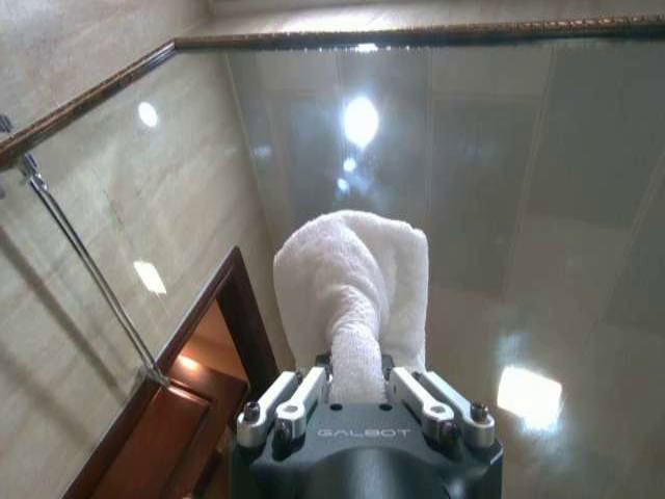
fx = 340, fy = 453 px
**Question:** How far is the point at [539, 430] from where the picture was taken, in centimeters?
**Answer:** 148.9

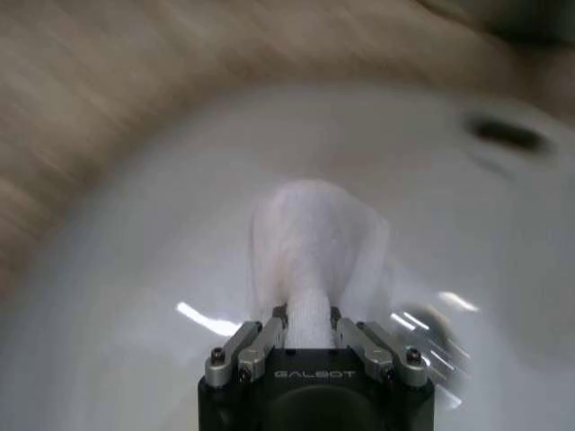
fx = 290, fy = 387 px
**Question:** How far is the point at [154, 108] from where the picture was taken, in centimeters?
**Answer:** 18.2

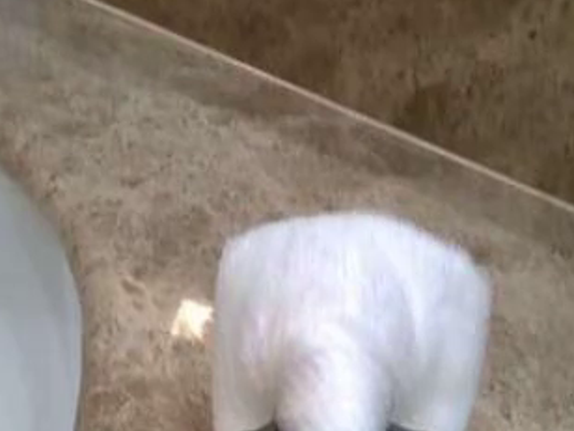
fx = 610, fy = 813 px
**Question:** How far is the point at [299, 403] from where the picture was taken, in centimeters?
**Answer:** 18.6

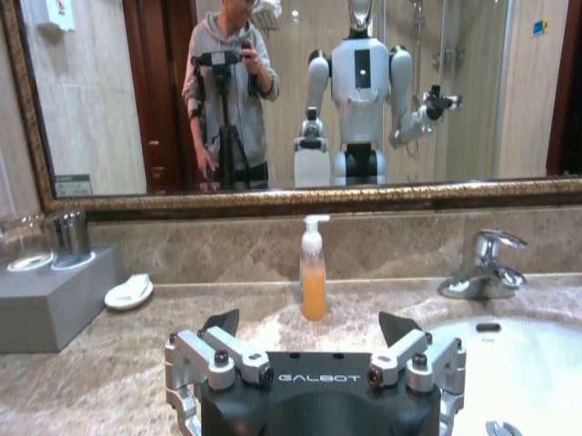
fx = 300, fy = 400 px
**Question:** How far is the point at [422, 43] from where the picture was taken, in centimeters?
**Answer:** 283.5

